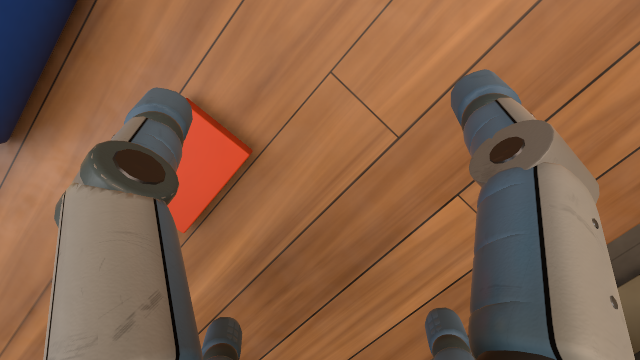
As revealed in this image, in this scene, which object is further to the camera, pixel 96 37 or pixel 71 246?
pixel 96 37

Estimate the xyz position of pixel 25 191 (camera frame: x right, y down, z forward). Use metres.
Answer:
(-0.343, 0.013, 0.341)

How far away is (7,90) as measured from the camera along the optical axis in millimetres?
267

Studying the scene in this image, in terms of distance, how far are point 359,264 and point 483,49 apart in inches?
10.80

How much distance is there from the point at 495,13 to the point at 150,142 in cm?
31.2

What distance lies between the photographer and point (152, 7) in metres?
0.268

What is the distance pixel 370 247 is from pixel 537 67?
25.8 cm

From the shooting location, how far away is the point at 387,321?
41.5cm

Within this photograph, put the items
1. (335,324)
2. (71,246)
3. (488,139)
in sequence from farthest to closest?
(335,324), (488,139), (71,246)

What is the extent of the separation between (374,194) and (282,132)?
12.6cm

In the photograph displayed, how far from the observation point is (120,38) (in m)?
0.278

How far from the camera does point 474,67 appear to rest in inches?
11.23

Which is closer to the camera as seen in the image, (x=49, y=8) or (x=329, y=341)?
(x=49, y=8)

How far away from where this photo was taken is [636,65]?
28.3 cm

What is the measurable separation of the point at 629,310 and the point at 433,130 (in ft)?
5.583

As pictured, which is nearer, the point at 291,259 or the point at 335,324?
the point at 291,259

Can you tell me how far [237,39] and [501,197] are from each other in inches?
11.01

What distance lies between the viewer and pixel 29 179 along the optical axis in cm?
33.5

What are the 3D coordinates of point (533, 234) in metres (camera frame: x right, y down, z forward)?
(0.040, 0.010, 0.054)

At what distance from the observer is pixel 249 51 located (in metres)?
0.281

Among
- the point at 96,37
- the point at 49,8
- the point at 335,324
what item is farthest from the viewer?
the point at 335,324

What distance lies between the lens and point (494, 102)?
0.310 ft

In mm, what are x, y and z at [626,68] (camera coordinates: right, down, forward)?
(298, -108, 284)
